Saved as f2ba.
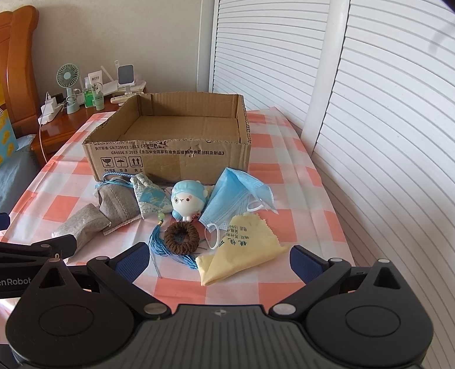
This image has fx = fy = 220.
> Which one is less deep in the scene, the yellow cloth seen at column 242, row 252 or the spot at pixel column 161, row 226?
yellow cloth seen at column 242, row 252
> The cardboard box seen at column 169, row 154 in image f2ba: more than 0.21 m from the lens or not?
Yes.
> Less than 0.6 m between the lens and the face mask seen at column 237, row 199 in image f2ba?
Yes.
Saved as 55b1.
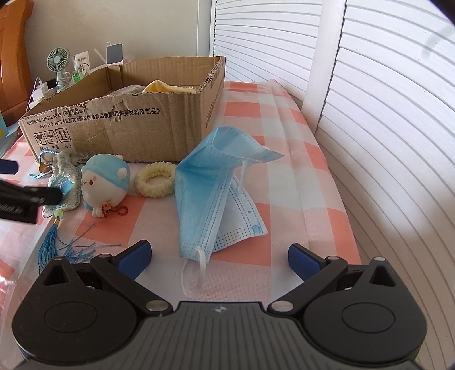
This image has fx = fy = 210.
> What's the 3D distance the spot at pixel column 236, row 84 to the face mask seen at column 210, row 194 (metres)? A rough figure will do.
0.34
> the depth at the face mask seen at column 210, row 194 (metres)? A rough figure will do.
0.16
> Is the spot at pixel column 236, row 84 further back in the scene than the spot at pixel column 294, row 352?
Yes.
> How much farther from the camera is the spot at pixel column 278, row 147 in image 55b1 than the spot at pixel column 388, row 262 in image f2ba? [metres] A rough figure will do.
0.17
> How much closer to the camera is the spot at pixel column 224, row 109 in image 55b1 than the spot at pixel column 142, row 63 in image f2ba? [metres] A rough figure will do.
0.58
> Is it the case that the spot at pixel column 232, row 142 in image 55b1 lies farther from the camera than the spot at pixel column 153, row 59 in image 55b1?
No.
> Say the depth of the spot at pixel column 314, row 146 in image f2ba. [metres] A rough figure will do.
0.48
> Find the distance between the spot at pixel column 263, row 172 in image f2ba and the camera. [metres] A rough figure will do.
0.37
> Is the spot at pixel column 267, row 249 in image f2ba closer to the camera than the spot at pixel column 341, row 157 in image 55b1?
Yes.
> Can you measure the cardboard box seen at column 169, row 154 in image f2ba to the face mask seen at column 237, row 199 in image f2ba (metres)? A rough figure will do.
0.11
